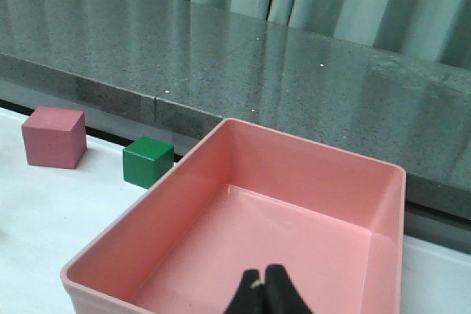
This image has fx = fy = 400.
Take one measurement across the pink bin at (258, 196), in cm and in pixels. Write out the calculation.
Physical span ≈ 27.0 cm
Edge pixels: (81, 251), (401, 251)
Apparent span = 401 - 81 = 320 px
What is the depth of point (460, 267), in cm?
51.9
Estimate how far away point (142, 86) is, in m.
0.587
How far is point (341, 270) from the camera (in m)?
0.472
